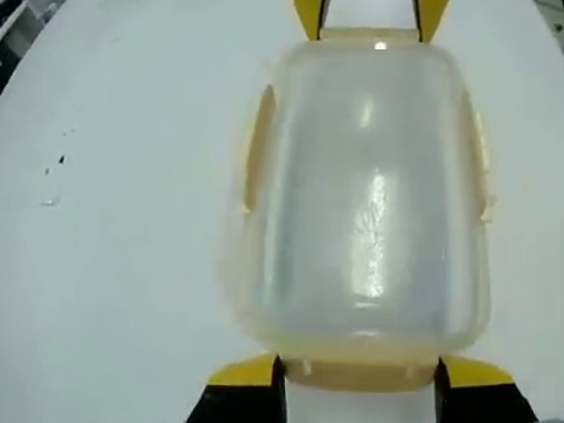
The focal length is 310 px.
From the camera's point of view, is pixel (319, 337) more than 12 cm away? Write 1 for yes and 0 for no.

1

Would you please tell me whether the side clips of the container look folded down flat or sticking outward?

The clips on the left and right sides look folded down along the container, rather than sticking outward.

Depth estimate for the white table at (115, 228), please. Tell me briefly.

I'd say 25.1 cm.

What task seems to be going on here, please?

The gripper seems to be grasping or handling a plastic container, perhaps to pick it up or put it down.

Of pixel (243, 252) and pixel (172, 63), which lies nearer to the camera? Tell me briefly.

Pixel (243, 252) is closer to the camera.

Please tell me the depth of pixel (133, 319) as seen from the camera. Tell me briefly.

22.0 cm or so.

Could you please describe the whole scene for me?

A translucent plastic container with cream-coloured clips rests on a white surface. Yellow and black gripper fingers are visible at the top and bottom of the view, close to the container's ends. There are a few small dark specks on the surface to the left.

